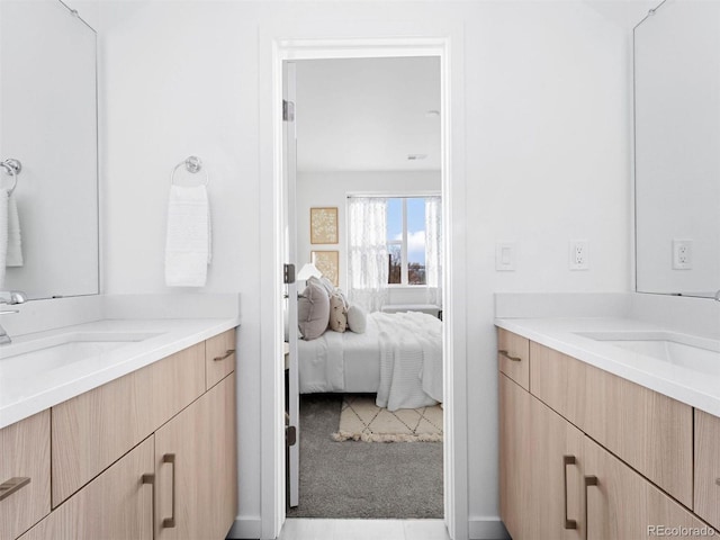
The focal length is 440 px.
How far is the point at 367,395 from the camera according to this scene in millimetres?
3512

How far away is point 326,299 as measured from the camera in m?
3.57

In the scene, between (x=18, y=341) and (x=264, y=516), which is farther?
(x=264, y=516)

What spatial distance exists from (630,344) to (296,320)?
132cm

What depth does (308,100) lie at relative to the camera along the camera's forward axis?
382cm

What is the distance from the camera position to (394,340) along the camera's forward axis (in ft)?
11.1

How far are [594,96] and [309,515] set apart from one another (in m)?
2.13

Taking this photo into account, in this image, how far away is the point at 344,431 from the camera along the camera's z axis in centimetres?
278

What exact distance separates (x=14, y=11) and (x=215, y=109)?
25.8 inches

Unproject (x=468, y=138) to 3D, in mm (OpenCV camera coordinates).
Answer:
(434, -524, 1743)

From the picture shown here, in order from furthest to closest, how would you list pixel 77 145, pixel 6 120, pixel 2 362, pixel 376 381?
pixel 376 381
pixel 77 145
pixel 6 120
pixel 2 362

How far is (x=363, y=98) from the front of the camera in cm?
377

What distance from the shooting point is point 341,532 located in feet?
5.91

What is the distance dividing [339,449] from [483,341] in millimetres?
1264

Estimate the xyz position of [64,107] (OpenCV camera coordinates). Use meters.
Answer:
(-1.06, -0.58, 1.56)

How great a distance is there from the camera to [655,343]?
1.37m

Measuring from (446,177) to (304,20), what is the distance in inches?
33.0

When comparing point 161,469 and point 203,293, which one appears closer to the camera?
point 161,469

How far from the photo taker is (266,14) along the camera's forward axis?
1747 mm

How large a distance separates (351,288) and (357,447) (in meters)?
4.22

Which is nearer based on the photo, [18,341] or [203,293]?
[18,341]

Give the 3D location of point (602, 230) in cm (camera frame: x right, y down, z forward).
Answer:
(97, -16, 175)

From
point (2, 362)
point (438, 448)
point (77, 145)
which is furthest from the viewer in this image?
point (438, 448)
